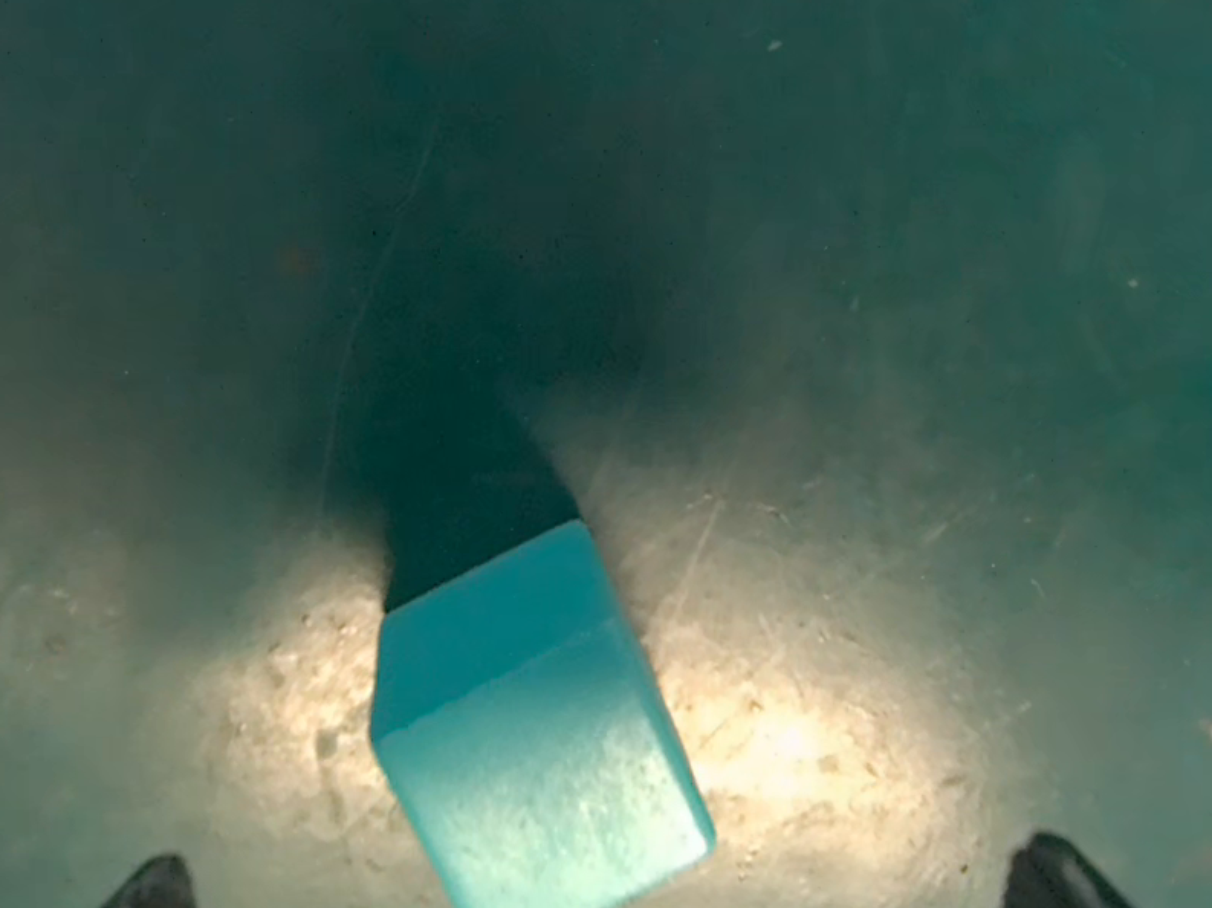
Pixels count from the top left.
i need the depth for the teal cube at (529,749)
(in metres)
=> Roughly 0.112 m
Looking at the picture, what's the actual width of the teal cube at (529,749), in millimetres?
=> Roughly 30 mm
